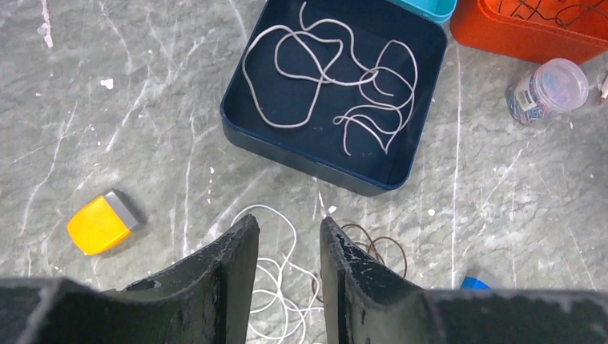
Between the surface at (559, 25) and the surface at (304, 34), the one closer to the camera is the surface at (304, 34).
Between the surface at (330, 248) and the surface at (469, 76), the one closer to the camera is the surface at (330, 248).
The estimated distance from the surface at (554, 20) to the surface at (399, 42) is 23.0 cm.
The camera sees the surface at (399, 42) at a depth of 39.8 cm.
The photo places the surface at (554, 20) at a depth of 45.2 cm.
The z-distance from the camera to the surface at (564, 12) is 45.6 cm.
The straight-line distance between the surface at (564, 12) and the surface at (330, 248) is 53.9 cm.
